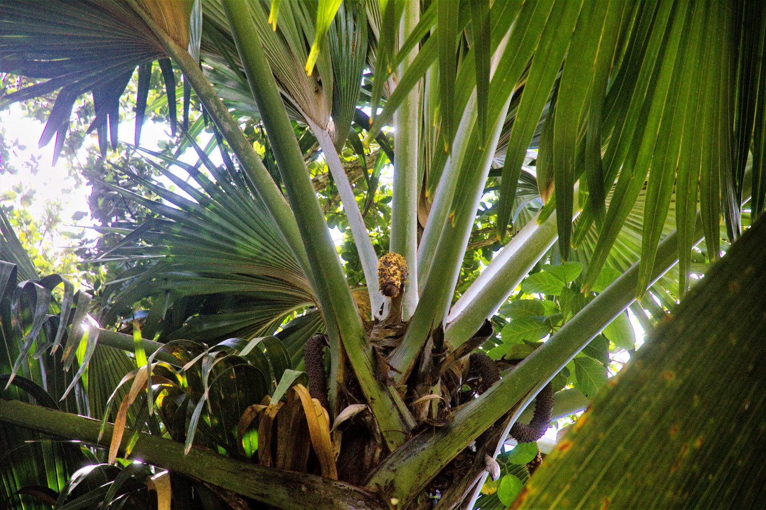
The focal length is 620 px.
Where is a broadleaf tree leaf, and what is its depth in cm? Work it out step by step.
Location: (524, 330)
Opposite edges: (500, 334), (548, 327)
Size in pixels = sqrt((548 - 500)**2 + (334 - 327)**2) = 49 px
Physical size ~ 17.1 cm
Depth = focal length * physical size / size in pixels = 620 * 17.1 / 49 = 216.4 cm
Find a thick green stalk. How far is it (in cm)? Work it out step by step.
Location: (514, 384)
Opposite edges: (367, 485), (700, 230)
Size in pixels = sqrt((700 - 367)**2 + (485 - 230)**2) = 419 px
Physical size ~ 114.1 cm
Depth = focal length * physical size / size in pixels = 620 * 114.1 / 419 = 168.8 cm
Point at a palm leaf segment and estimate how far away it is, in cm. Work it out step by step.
Location: (206, 260)
Opposite edges: (107, 184), (312, 305)
Size in pixels = sqrt((312 - 107)**2 + (305 - 184)**2) = 238 px
Physical size ~ 93.0 cm
Depth = focal length * physical size / size in pixels = 620 * 93.0 / 238 = 242.3 cm
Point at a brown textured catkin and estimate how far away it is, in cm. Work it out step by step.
Location: (540, 405)
Opposite edges: (470, 355), (546, 429)
Size in pixels = sqrt((546 - 470)**2 + (429 - 355)**2) = 106 px
Physical size ~ 32.6 cm
Depth = focal length * physical size / size in pixels = 620 * 32.6 / 106 = 190.7 cm
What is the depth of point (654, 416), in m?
0.602
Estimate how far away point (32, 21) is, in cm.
217.7
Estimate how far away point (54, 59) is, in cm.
239.7
